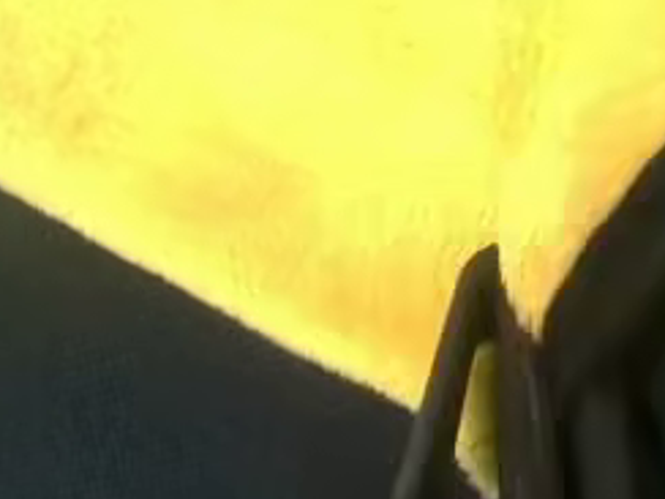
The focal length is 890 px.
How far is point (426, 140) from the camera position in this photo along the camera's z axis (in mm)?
127

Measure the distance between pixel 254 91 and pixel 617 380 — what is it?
7.2cm

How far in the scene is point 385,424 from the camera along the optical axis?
13.7 cm

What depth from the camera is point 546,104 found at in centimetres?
11.8

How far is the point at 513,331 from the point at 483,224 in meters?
0.018

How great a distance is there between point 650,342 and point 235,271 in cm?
6.9

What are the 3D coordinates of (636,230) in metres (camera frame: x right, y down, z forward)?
(0.039, -0.003, 0.110)

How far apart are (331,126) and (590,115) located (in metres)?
0.039

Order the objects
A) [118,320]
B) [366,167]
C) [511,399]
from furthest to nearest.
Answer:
[118,320] → [366,167] → [511,399]

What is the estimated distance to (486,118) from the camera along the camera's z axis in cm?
12.3

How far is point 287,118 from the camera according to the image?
13.7 cm

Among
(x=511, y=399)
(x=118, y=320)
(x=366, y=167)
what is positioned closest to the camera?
(x=511, y=399)

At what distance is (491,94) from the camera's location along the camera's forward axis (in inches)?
4.80

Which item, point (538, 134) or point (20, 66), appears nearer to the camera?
point (538, 134)

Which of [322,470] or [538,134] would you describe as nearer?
[538,134]

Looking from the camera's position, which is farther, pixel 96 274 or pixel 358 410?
pixel 96 274

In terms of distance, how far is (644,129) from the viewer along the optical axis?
0.363 feet

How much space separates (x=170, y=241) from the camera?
0.151 metres

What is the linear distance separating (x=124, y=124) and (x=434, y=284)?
0.059 meters

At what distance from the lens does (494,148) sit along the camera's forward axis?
4.81 inches

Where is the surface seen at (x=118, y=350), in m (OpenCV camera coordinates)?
(-0.036, 0.018, 0.159)

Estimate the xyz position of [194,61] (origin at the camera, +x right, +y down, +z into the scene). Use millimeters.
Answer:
(-20, -29, 143)

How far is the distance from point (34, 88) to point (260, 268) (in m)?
0.051
